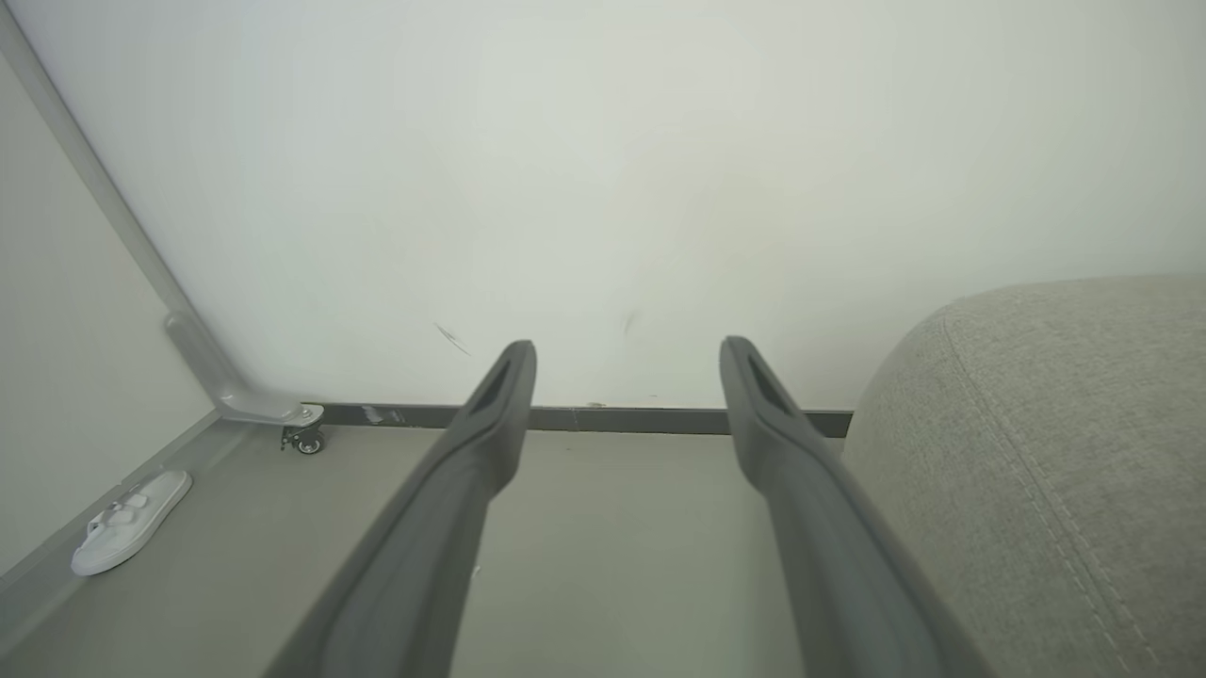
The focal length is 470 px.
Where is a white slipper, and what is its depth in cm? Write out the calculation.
Pixel: (127, 522)
Endpoints: (115, 502), (146, 542)
Size in the image = sqrt((146 - 115)**2 + (542 - 502)**2) = 51 px
Real size ~ 7.1 cm
Depth = focal length * real size / size in the image = 470 * 7.1 / 51 = 65.4 cm
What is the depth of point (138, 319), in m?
0.64
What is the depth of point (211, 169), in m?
0.56
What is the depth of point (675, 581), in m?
0.48
